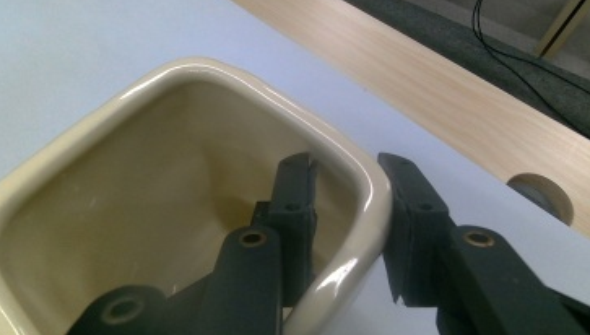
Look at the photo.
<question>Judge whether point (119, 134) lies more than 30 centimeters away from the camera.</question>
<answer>No.</answer>
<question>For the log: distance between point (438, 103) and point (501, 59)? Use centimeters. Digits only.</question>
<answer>117.5</answer>
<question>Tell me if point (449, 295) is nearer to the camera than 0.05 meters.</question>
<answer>No.</answer>
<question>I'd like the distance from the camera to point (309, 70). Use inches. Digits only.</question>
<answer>11.7</answer>
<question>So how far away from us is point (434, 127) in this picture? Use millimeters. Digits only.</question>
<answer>291</answer>
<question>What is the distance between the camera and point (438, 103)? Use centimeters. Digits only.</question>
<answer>30.4</answer>
